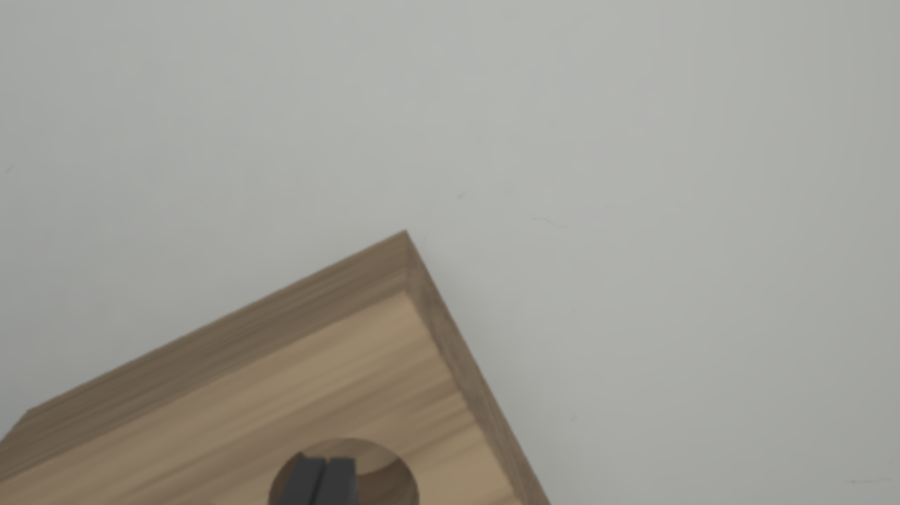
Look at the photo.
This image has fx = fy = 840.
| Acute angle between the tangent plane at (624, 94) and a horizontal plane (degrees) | 0 |
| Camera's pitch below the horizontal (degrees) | 71 |
